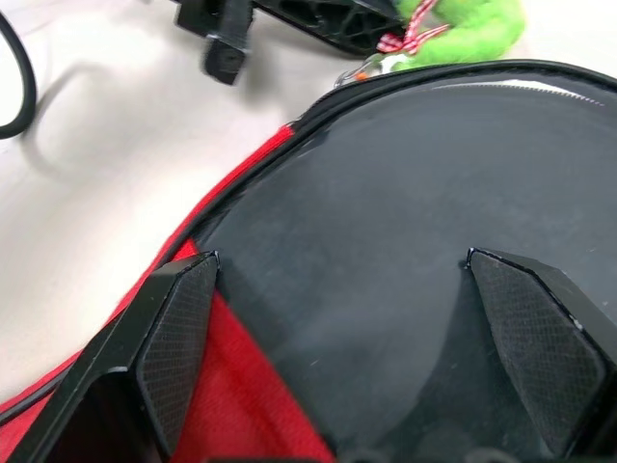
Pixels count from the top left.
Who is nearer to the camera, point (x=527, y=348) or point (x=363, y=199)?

Point (x=527, y=348).

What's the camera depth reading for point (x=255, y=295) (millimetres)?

101 mm.

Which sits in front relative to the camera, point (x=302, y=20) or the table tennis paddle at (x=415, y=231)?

The table tennis paddle at (x=415, y=231).

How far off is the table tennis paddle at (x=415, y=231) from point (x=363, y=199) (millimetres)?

18 mm.

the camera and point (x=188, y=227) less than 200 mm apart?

Yes.

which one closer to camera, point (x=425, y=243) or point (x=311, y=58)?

Point (x=425, y=243).

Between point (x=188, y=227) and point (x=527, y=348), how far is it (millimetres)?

89 mm.

